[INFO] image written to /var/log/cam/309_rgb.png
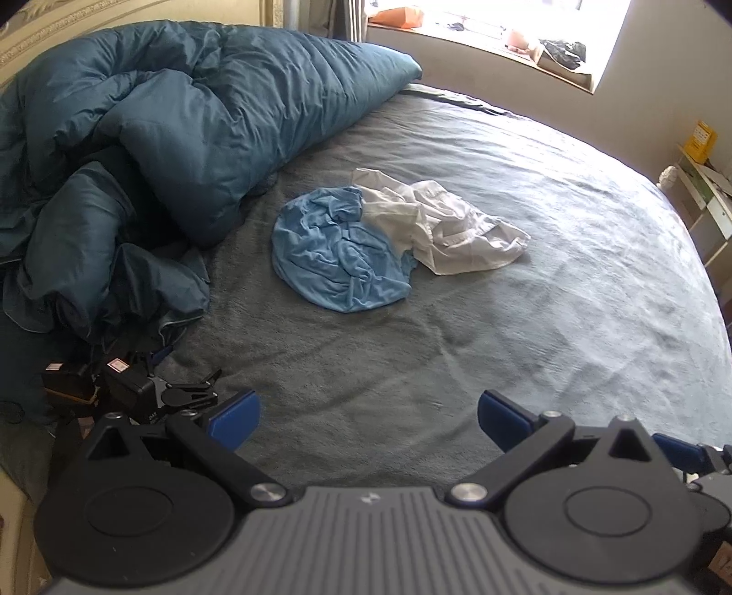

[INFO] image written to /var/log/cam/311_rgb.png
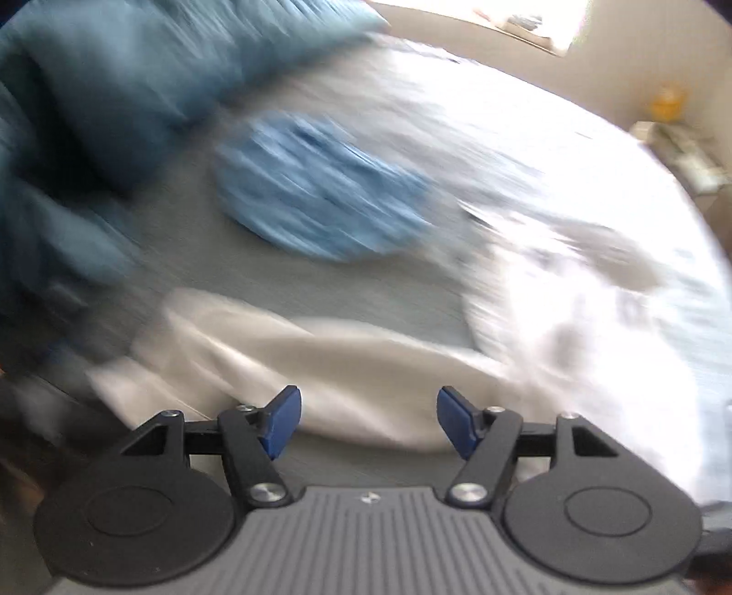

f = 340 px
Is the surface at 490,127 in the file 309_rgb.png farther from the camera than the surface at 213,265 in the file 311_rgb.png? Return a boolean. True
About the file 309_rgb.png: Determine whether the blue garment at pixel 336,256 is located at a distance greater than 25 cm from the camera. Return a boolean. True
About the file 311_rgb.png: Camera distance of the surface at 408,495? 6.1 cm.
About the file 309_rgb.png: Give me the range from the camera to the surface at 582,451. 8.0 cm.
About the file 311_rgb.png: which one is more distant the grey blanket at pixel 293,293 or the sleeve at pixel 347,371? The grey blanket.
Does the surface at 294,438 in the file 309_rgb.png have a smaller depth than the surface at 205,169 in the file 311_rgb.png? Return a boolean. False
